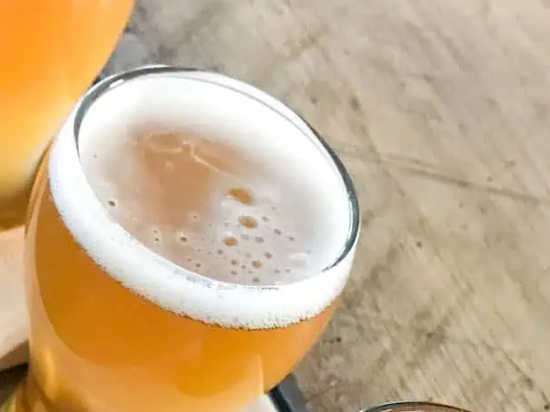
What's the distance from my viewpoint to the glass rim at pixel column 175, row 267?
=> 33.9 centimetres
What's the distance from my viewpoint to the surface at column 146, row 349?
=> 34.7 centimetres
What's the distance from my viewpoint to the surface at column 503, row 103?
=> 48.3 centimetres
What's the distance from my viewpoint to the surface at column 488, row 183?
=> 46.5 centimetres
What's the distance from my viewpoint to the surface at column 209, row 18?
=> 47.6 centimetres
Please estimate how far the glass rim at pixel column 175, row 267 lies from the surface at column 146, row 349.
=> 1.7 centimetres
